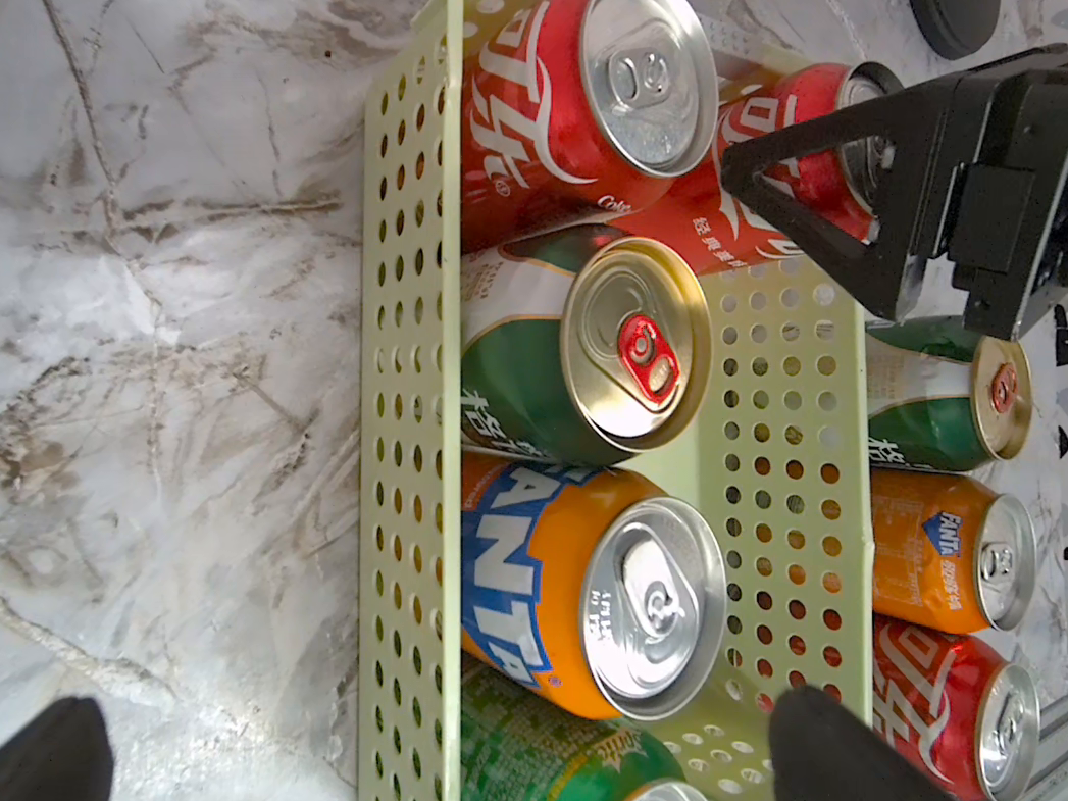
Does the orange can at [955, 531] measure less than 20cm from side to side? yep
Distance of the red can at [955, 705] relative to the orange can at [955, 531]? 7cm
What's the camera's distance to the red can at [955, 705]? 28cm
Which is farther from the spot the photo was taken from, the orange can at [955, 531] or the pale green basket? the pale green basket
